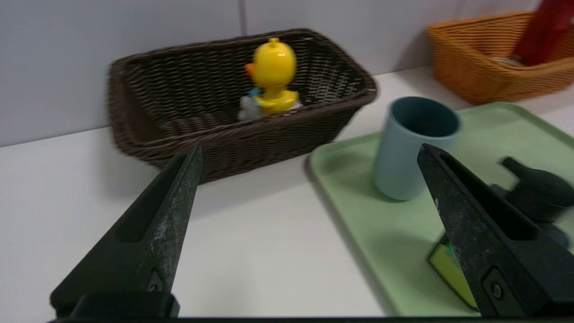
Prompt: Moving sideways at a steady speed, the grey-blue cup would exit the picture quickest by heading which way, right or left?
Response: right

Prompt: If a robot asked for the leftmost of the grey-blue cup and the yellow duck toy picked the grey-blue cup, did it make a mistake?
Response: yes

